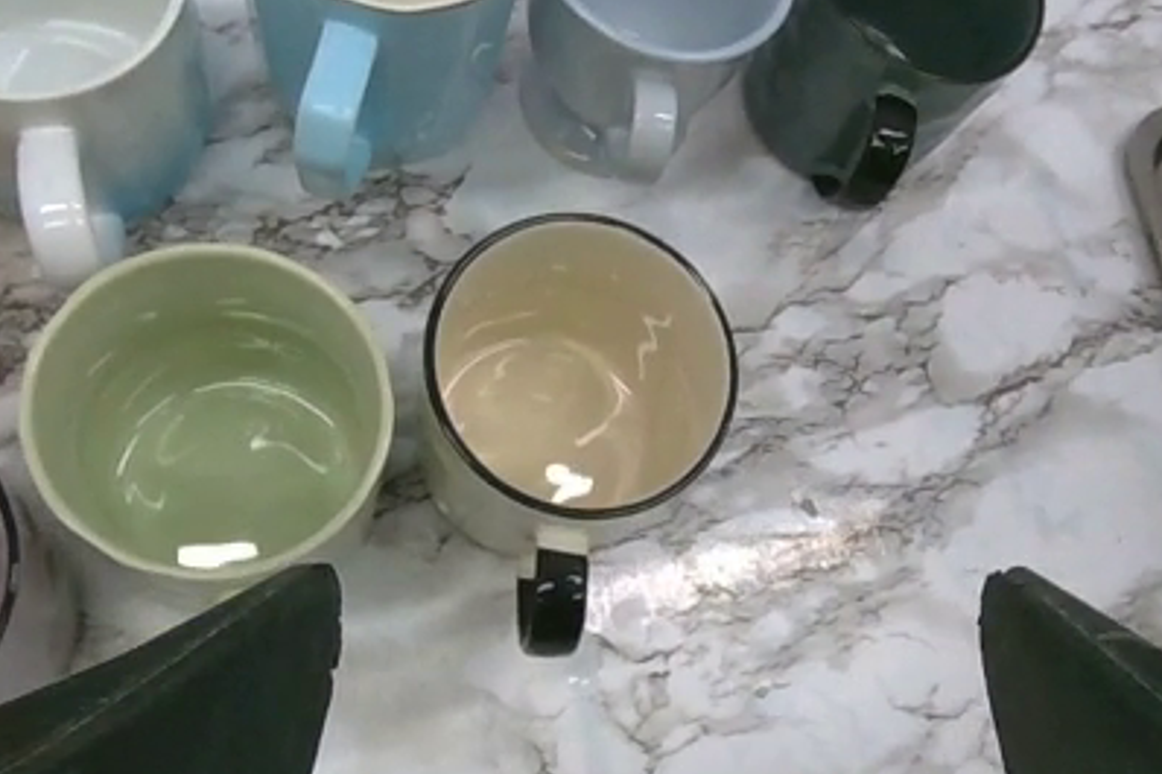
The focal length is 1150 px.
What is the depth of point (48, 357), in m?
0.28
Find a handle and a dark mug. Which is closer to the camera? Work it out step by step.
Handle: pixel (331, 144), depth ≈ 30.4 cm
Dark mug: pixel (915, 16), depth ≈ 43.8 cm
Depths: 30.4 < 43.8
Closer: handle
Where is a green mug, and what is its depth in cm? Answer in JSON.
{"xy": [208, 395], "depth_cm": 36.5}
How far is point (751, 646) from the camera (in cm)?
40.0
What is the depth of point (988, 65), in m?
0.41
